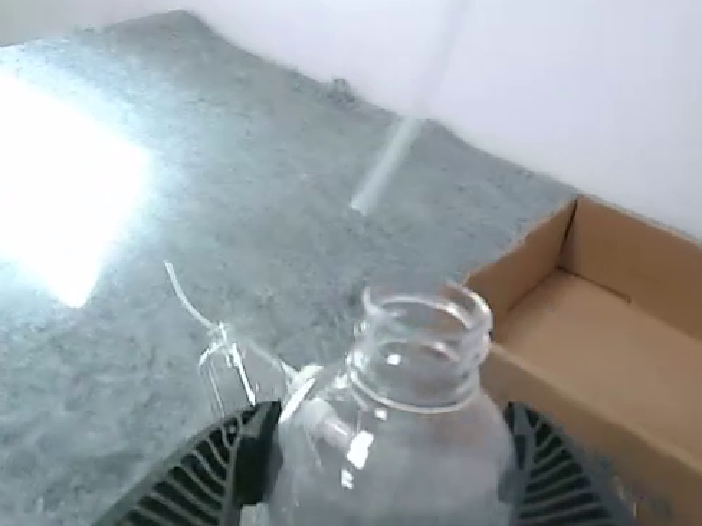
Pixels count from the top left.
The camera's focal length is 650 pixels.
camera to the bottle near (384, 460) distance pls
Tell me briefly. The bottle near (384, 460) has a depth from the camera of 109 mm.
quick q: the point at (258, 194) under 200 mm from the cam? no
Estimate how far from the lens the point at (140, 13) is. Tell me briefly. Along the camera's viewing axis, the point at (140, 13) is 793 mm out.
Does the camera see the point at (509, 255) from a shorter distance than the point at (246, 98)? yes
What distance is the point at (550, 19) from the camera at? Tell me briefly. In this image, the depth of the point at (550, 19) is roughly 474 mm.
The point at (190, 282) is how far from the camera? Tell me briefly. Seen from the camera, the point at (190, 282) lies at a depth of 387 mm.
